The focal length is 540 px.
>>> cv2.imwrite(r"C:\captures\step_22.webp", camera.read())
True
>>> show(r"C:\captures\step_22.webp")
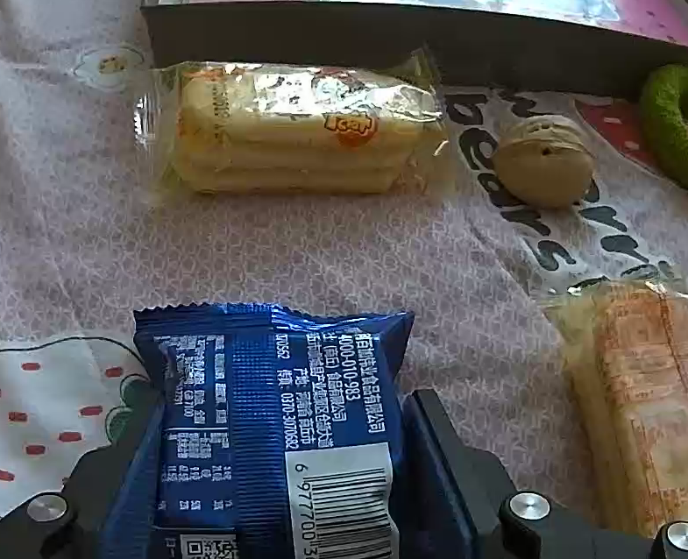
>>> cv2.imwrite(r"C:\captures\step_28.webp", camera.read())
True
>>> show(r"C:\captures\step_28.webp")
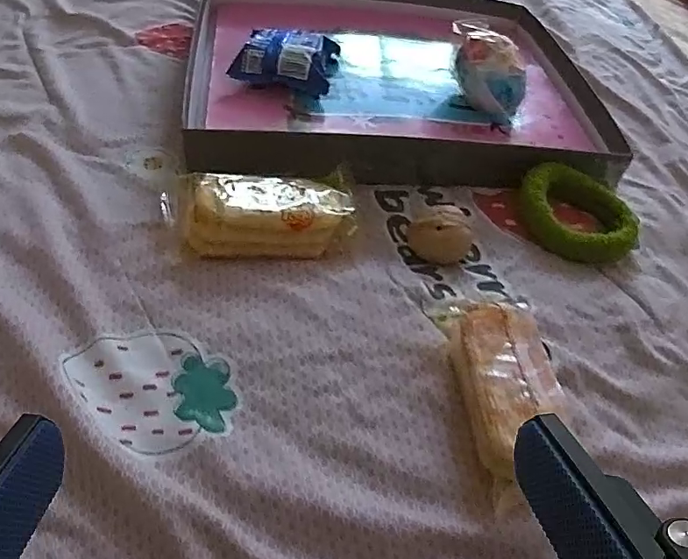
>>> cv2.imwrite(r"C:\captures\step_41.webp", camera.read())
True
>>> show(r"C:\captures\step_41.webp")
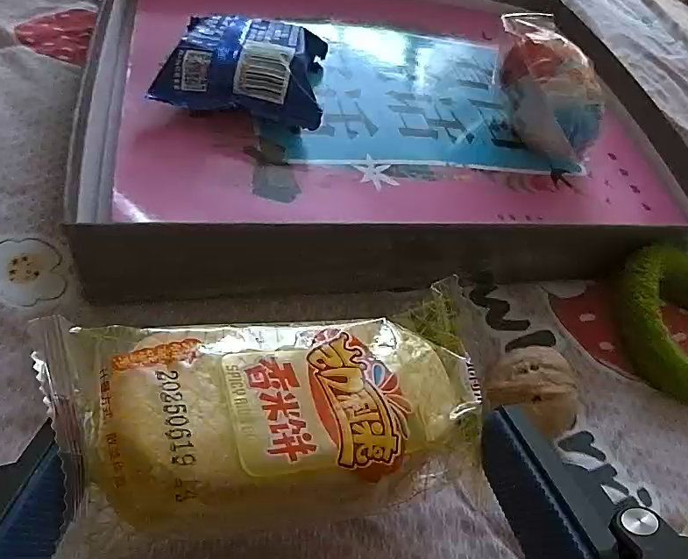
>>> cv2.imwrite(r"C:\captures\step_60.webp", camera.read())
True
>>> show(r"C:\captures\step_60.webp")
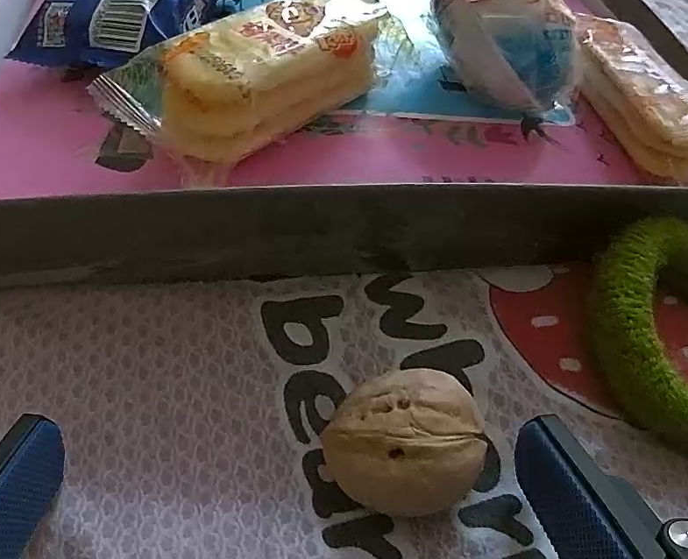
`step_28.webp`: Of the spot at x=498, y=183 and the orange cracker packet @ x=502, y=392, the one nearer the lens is the orange cracker packet @ x=502, y=392.
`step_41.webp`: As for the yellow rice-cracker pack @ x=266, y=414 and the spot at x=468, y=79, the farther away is the spot at x=468, y=79.
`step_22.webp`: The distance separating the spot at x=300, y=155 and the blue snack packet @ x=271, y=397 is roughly 75 mm.
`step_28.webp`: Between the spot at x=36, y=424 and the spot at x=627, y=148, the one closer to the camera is the spot at x=36, y=424.
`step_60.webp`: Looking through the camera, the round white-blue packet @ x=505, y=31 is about 163 mm away.
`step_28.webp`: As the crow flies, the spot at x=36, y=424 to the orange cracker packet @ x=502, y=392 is 170 mm.
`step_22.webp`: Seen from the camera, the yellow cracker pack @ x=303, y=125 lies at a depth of 153 mm.
